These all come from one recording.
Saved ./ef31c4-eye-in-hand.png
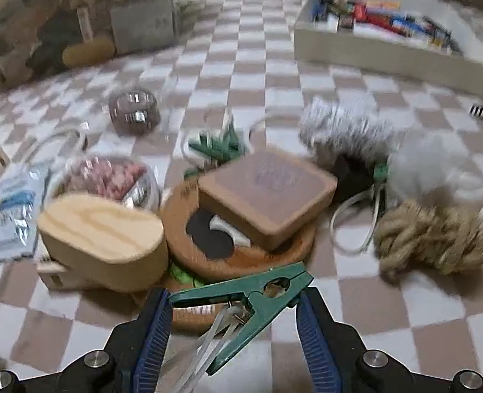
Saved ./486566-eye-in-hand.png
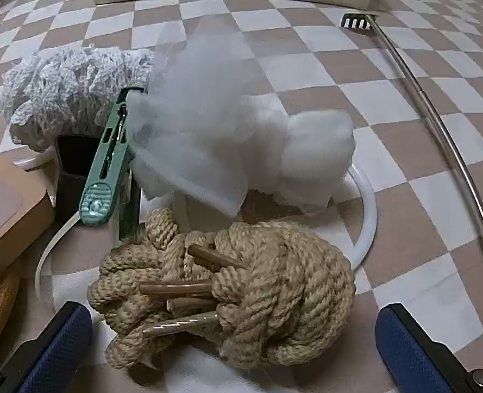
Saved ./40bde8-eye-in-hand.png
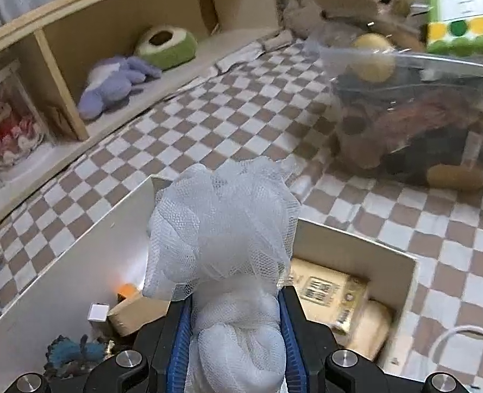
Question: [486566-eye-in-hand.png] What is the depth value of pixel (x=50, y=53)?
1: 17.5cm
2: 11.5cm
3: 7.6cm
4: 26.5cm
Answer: 2: 11.5cm

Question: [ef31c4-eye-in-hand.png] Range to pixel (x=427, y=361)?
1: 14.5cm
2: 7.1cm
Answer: 1: 14.5cm

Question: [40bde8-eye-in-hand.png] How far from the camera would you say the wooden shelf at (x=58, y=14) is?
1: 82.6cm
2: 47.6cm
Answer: 2: 47.6cm

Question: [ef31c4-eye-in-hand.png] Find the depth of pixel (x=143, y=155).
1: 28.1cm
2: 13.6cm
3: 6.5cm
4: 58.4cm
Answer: 1: 28.1cm

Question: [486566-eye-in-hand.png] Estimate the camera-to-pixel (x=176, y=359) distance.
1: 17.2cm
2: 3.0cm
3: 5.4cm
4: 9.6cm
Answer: 4: 9.6cm

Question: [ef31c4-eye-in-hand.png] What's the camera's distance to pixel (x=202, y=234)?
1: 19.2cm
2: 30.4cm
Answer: 1: 19.2cm

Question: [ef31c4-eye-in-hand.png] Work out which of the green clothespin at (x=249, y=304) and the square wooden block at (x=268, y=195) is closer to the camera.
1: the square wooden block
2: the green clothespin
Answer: 2: the green clothespin

